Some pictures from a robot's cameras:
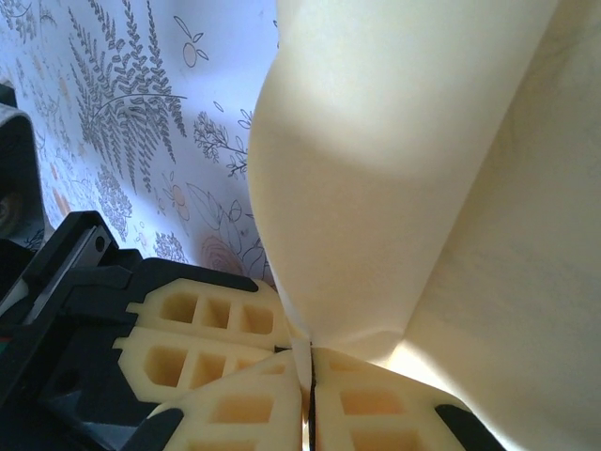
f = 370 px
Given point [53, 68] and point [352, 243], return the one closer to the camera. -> Point [352, 243].
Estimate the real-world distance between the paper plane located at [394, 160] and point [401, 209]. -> About 1.0 cm.
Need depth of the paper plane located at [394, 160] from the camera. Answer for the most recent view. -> About 6.8 cm.
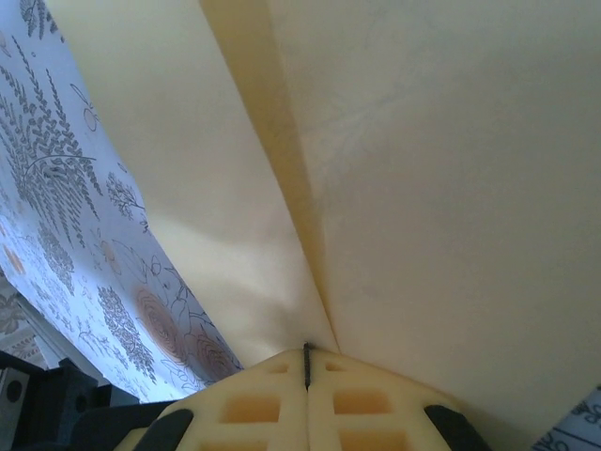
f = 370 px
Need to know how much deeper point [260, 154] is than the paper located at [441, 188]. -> About 2.1 cm.
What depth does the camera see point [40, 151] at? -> About 18.0 cm.
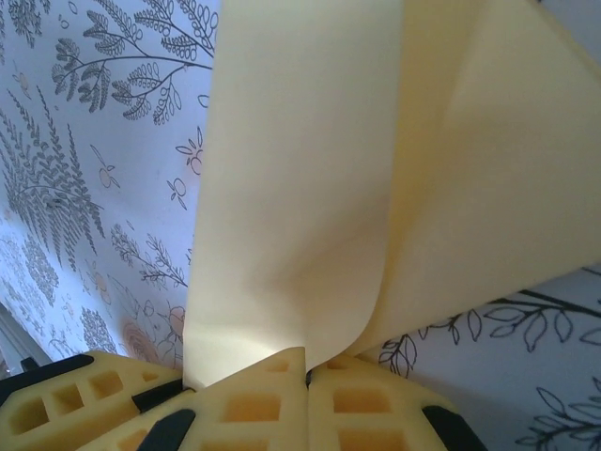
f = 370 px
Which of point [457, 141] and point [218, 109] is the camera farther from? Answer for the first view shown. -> Point [218, 109].
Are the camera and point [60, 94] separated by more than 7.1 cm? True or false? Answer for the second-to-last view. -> True.
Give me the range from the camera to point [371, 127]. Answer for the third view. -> About 6.6 cm.
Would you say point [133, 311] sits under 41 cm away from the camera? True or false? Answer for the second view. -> True.
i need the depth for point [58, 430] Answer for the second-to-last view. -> About 10.4 cm.
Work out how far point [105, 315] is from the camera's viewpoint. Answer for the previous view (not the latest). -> About 22.1 cm.
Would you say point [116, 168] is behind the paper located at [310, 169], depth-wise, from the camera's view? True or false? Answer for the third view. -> True.
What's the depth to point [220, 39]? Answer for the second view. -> About 7.1 cm.
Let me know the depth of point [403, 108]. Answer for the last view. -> About 6.1 cm.
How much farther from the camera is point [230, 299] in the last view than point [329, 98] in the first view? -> 3.9 cm.
